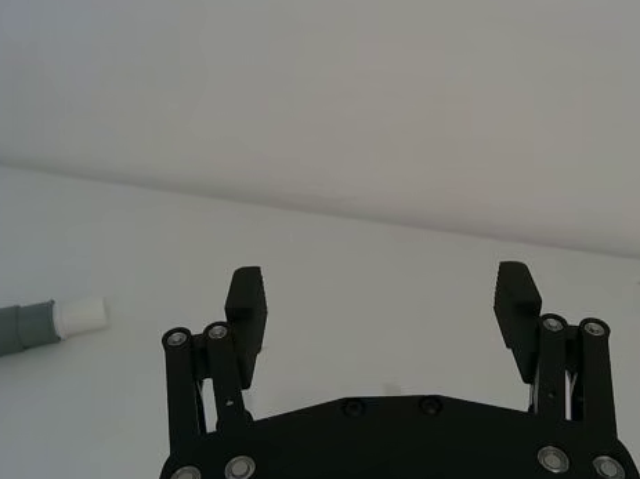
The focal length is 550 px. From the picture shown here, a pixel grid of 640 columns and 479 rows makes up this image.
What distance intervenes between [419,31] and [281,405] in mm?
252

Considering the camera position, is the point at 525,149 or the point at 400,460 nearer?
the point at 400,460

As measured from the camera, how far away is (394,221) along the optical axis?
0.449m

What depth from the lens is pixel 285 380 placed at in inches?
11.76

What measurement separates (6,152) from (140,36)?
0.650ft

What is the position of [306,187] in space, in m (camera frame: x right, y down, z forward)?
(-0.011, -0.044, 0.455)

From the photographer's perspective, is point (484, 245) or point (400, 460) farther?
point (484, 245)

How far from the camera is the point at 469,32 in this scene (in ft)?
1.140

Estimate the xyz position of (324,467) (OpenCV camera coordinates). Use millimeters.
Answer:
(1, 43, 105)

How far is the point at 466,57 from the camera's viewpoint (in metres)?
0.357

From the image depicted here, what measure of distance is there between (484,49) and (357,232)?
0.525 ft

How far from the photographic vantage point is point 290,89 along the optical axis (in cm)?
40.6

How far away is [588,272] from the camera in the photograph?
1.229 feet

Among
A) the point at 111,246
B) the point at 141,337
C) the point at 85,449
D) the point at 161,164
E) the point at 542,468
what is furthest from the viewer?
the point at 161,164

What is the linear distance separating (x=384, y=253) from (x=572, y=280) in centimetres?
13.3

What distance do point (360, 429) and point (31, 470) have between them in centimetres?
21.3

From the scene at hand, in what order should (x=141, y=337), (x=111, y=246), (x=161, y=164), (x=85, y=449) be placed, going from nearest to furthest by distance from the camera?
(x=85, y=449)
(x=141, y=337)
(x=111, y=246)
(x=161, y=164)

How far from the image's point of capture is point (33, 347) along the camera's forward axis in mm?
315

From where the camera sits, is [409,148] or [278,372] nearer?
[278,372]

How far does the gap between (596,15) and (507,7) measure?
0.055 metres

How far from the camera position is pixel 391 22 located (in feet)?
1.173

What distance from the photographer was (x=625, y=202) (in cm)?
38.3

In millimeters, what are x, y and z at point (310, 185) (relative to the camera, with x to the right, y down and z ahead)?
(-7, -45, 453)
